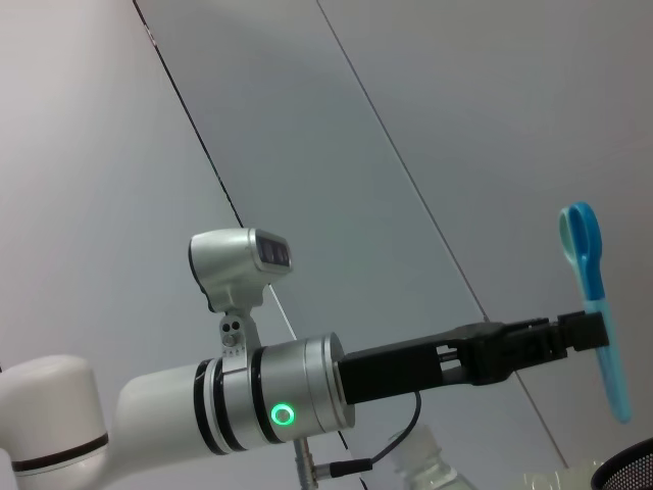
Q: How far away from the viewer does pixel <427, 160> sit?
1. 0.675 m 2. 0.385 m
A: 1
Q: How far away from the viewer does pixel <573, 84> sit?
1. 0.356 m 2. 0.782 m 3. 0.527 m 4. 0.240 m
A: 3
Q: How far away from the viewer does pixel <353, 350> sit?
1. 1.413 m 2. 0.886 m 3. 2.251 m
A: 2
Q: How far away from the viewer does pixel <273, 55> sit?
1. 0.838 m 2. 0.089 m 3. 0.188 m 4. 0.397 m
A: 1
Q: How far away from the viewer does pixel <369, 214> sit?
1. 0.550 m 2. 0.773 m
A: 2
